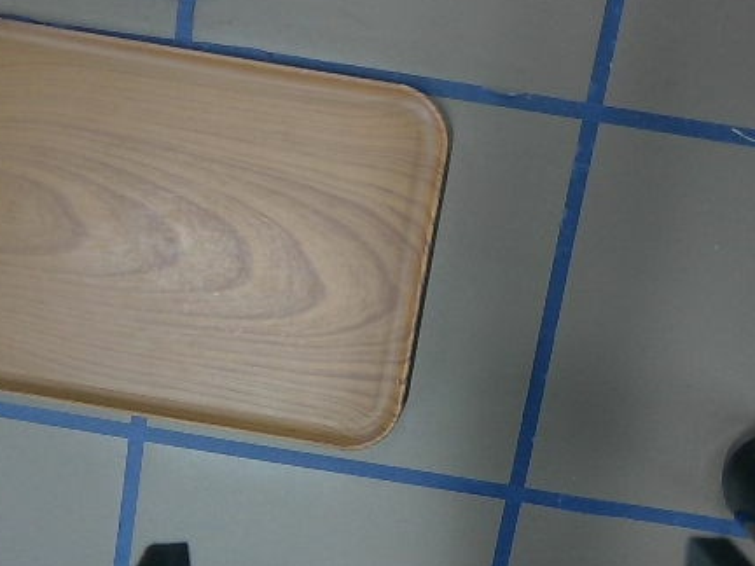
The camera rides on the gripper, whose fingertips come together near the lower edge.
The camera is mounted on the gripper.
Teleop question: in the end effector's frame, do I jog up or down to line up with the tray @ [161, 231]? up
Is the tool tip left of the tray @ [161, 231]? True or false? false
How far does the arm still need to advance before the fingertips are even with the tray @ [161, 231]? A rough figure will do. 0.34 m
